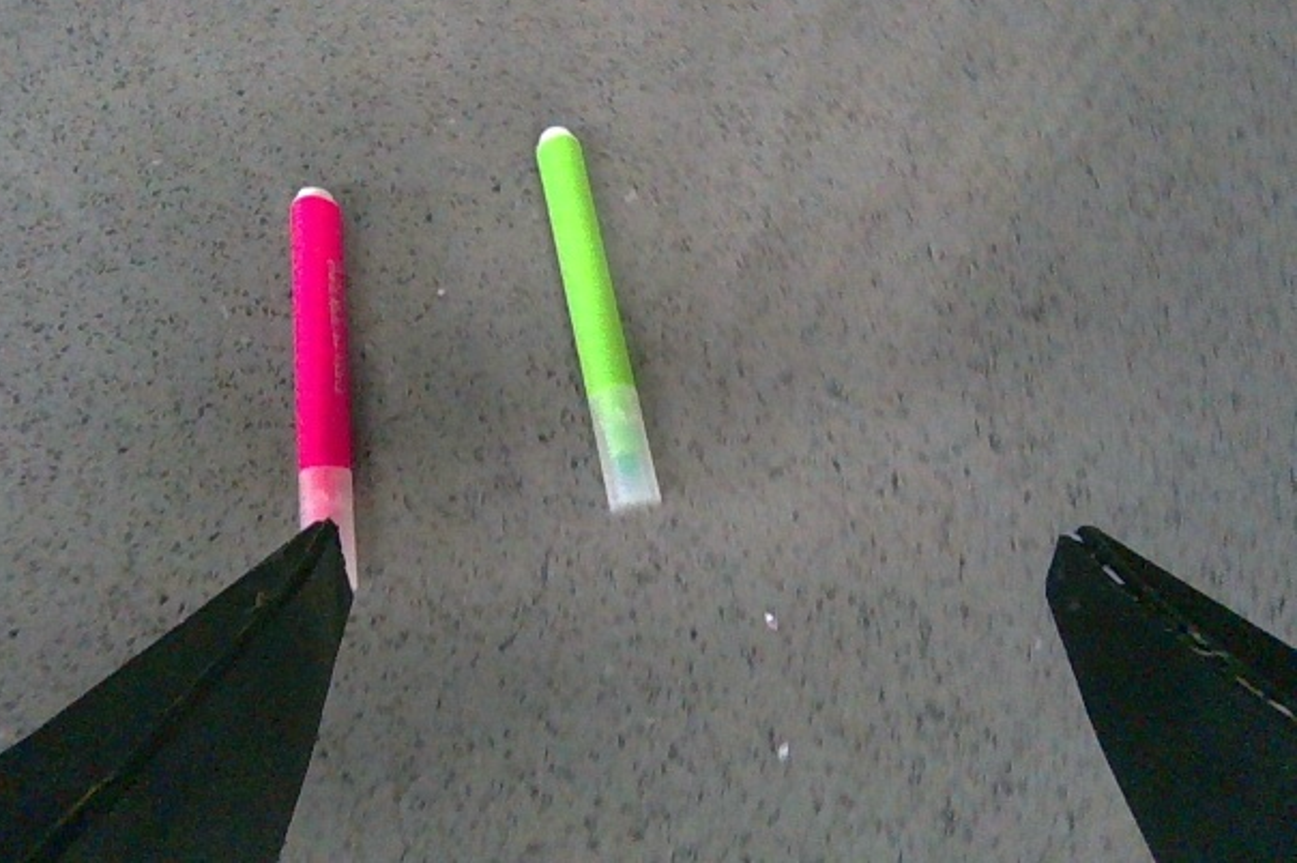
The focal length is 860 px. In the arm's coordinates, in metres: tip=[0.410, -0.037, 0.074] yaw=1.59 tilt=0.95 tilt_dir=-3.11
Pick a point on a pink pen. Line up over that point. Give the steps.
Pink pen: pixel (321, 348)
Where the gripper would land: (641, 661)
Error right in the image ≈ -0.097 m
Error up in the image ≈ 0.086 m
Image right, in the arm's axes = (cos(yaw), sin(yaw)) = (cos(1.59), sin(1.59)) = (-0.019, 1.000)
Image up, in the arm's axes = (-sin(yaw), cos(yaw)) = (-1.000, -0.019)
Move = error right * image right + error up * image up = -0.097 * (-0.019, 1.000) + 0.086 * (-1.000, -0.019) = (-0.084, -0.099) m
New position = tip + move = (0.410, -0.037) + (-0.084, -0.099) = (0.326, -0.136) m
Length of the move = sqrt((-0.084)^2 + (-0.099)^2) = 0.130 m
Lined up already (within 0.02 m)? 0.130 >= 0.02, so no
